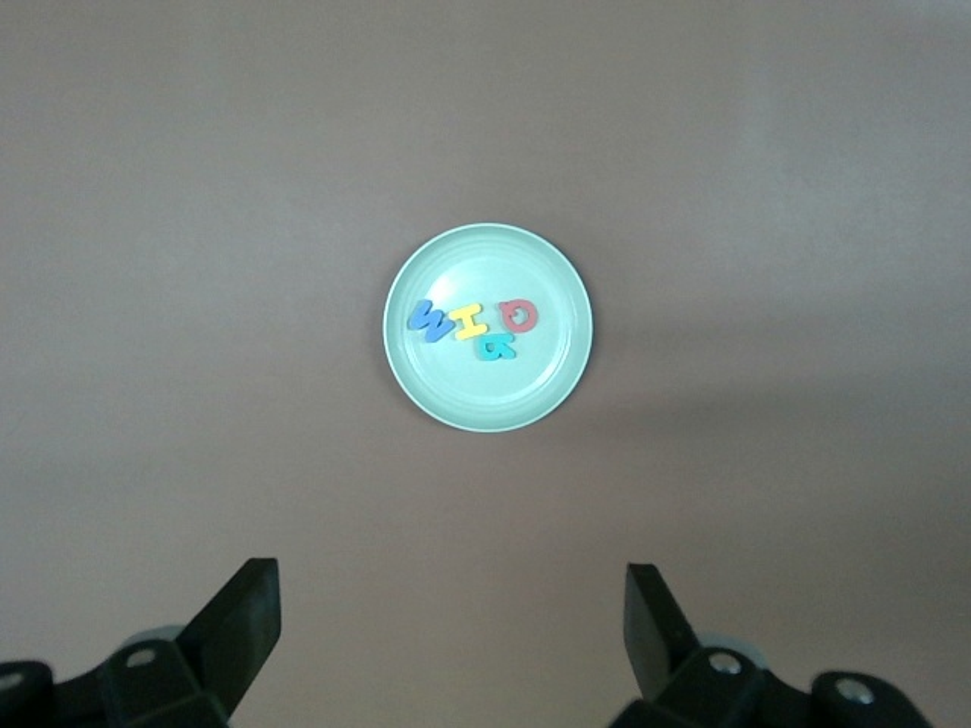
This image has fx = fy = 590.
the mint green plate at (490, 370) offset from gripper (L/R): right by 1.0 cm
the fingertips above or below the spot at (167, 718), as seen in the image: above
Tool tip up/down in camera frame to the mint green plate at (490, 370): up
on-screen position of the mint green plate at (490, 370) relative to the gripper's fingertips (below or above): above
